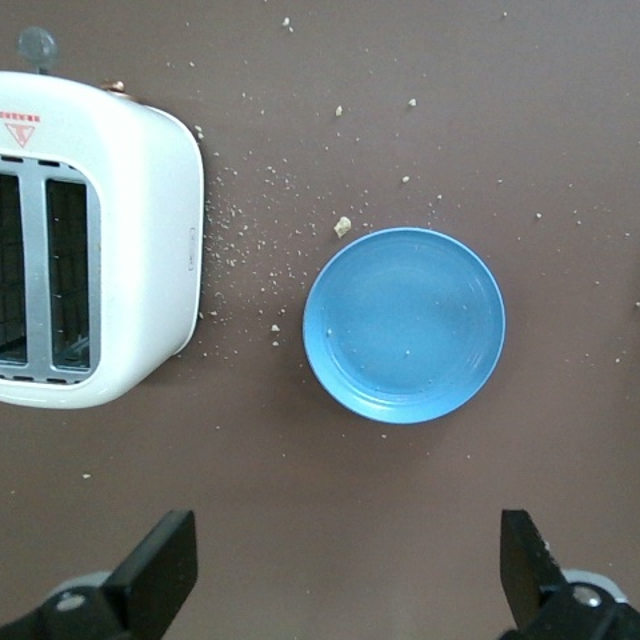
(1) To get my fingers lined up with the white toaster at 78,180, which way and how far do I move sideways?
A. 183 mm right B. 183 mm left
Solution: B
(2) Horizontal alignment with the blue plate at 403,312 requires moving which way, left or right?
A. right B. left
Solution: A
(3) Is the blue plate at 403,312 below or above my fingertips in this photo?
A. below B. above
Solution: B
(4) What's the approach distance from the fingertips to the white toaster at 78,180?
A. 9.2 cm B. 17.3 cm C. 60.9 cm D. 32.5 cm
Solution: B
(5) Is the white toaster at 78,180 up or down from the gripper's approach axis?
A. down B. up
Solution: B
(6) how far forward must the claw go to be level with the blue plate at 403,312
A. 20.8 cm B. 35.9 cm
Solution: B
